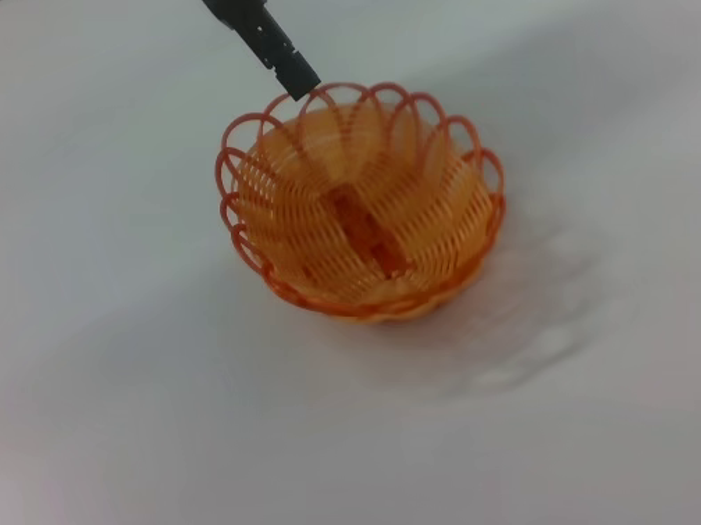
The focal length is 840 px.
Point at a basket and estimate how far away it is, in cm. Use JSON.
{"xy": [331, 236], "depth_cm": 44.4}
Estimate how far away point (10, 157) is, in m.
0.636
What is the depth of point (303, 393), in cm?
39.7
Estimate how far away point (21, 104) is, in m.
0.693
